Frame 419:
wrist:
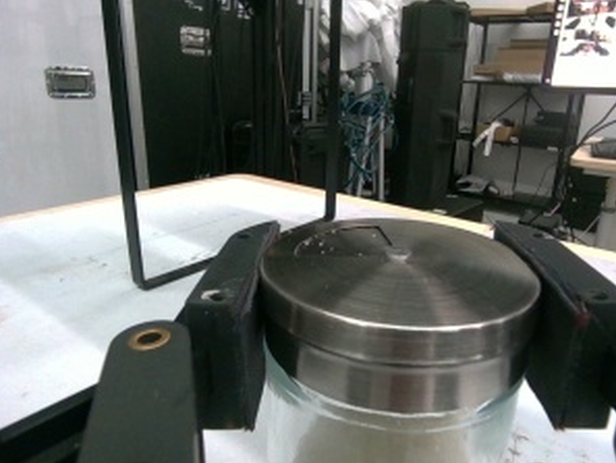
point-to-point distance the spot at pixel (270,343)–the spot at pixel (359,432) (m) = 0.021
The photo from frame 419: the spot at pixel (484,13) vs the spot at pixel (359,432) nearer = spot at pixel (359,432)
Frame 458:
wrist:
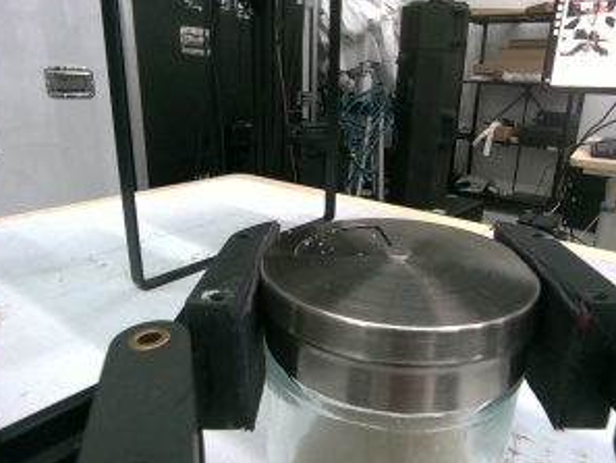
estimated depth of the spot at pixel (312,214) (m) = 0.460
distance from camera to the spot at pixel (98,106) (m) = 1.728
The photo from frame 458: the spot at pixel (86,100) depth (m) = 1.696
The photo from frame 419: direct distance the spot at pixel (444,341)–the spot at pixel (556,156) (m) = 3.125
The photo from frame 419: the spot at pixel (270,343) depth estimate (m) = 0.081
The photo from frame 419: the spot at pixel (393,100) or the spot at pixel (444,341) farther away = spot at pixel (393,100)
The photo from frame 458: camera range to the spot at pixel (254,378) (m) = 0.078
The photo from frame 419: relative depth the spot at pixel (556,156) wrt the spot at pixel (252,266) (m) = 2.644
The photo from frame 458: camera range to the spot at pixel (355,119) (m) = 2.249
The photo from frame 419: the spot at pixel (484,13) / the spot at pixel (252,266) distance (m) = 3.062
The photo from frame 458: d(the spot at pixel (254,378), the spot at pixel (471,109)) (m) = 3.325
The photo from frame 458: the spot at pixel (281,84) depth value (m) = 1.342
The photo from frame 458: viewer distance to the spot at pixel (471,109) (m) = 3.067
